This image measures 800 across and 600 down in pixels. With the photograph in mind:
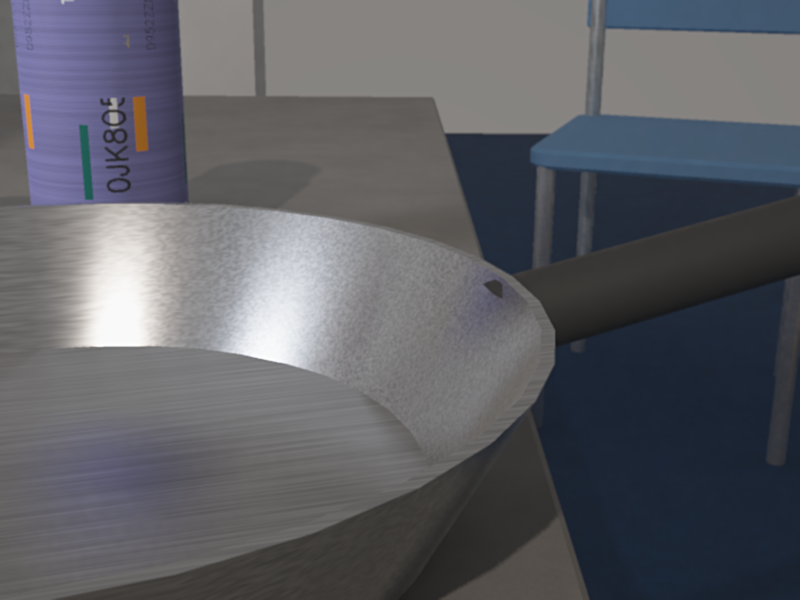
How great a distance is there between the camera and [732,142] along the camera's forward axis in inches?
67.63

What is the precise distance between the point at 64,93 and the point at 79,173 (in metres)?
0.029

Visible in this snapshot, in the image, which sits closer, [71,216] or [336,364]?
[336,364]

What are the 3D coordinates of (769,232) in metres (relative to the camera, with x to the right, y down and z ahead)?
(0.099, -0.018, 0.293)

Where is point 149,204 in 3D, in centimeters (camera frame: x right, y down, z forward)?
(-8.3, -3.2, 36.0)

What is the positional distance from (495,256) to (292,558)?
2.642 m

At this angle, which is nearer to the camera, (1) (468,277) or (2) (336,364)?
(1) (468,277)

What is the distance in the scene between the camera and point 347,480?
26.2 cm

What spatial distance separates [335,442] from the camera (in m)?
0.282

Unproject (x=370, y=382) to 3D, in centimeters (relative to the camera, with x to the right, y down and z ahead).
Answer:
(-0.8, 2.4, 31.3)

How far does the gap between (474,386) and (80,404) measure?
0.374 feet

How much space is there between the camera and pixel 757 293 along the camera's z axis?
8.204ft

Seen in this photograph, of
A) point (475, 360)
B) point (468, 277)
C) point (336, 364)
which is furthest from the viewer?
point (336, 364)

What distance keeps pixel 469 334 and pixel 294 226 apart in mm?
88

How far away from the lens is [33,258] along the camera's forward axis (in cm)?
35.1

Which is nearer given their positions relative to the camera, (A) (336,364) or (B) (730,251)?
(B) (730,251)

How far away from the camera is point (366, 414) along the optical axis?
29.9 cm

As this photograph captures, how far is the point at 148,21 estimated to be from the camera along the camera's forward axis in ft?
1.303

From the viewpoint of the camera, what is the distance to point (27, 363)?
33.4cm

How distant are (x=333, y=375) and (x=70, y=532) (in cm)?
10.5

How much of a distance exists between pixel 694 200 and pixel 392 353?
3276 mm

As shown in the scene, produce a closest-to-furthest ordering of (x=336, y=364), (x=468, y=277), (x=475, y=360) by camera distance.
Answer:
(x=475, y=360), (x=468, y=277), (x=336, y=364)

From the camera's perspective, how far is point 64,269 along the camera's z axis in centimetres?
35.2
